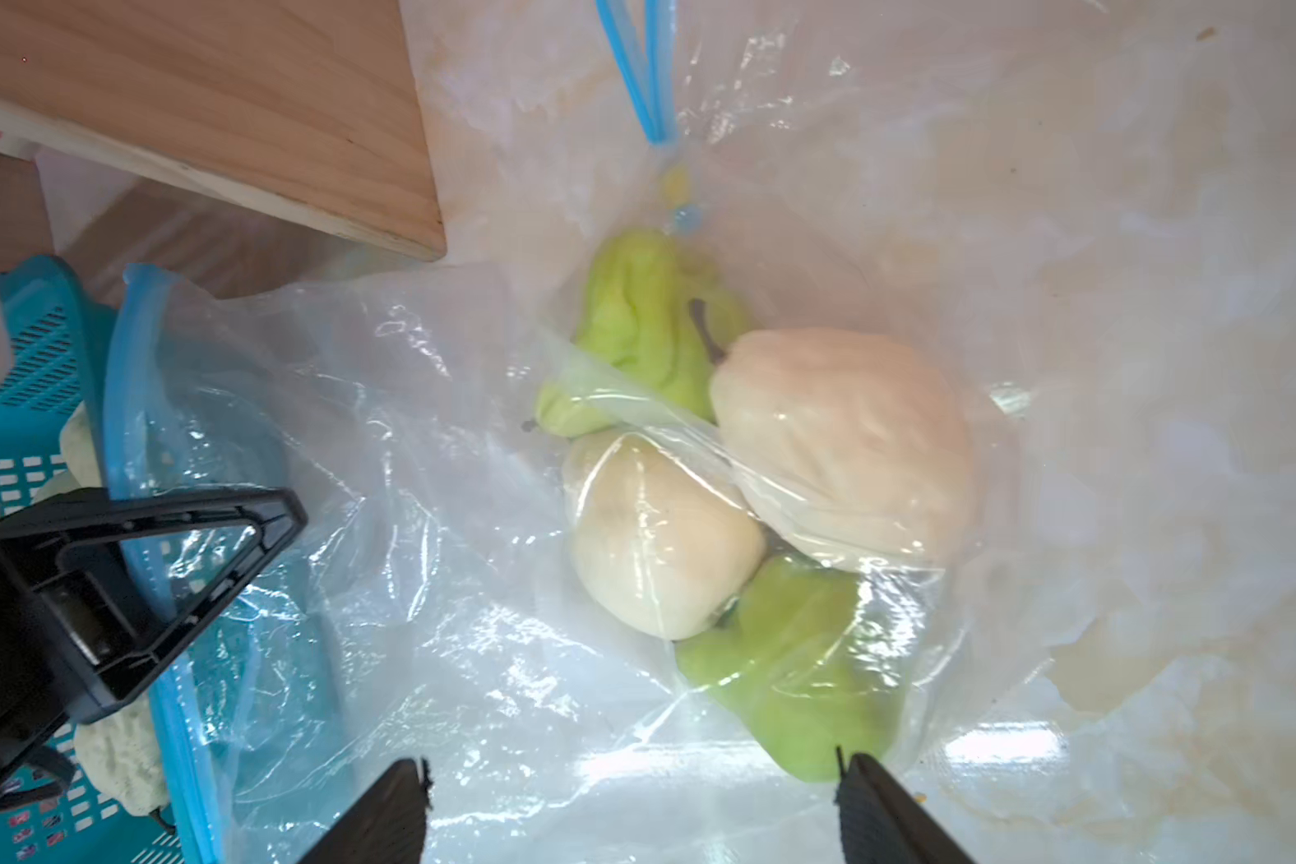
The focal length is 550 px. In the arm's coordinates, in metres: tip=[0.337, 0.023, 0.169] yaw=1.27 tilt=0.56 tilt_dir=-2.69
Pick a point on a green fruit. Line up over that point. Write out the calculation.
Green fruit: pixel (795, 659)
Spot straight below the gripper: (748, 615)
Offset right in the picture ≈ 0.016 m
Offset up in the picture ≈ -0.012 m
Picture right, in the arm's axes = (cos(yaw), sin(yaw)) = (cos(1.27), sin(1.27)) = (0.296, 0.955)
Picture up, in the arm's axes = (-sin(yaw), cos(yaw)) = (-0.955, 0.296)
Move = offset right × picture right + offset up × picture up = 0.016 × (0.296, 0.955) + (-0.012) × (-0.955, 0.296) = (0.016, 0.012) m
New position = tip + move = (0.337, 0.023) + (0.016, 0.012) = (0.353, 0.035) m
Distance to move = √(0.016² + 0.012²) = 0.02000 m
Lined up before the move (within 0.02 m)? 0.02000 ≥ 0.02, so no
